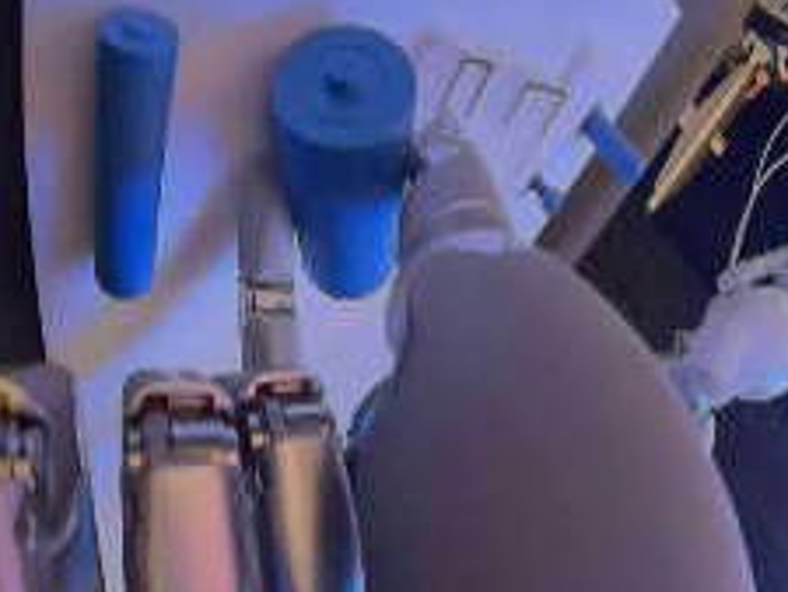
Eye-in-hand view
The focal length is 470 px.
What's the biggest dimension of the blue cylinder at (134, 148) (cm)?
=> Estimated 4.9 cm.
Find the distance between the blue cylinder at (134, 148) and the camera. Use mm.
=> 76 mm from the camera.
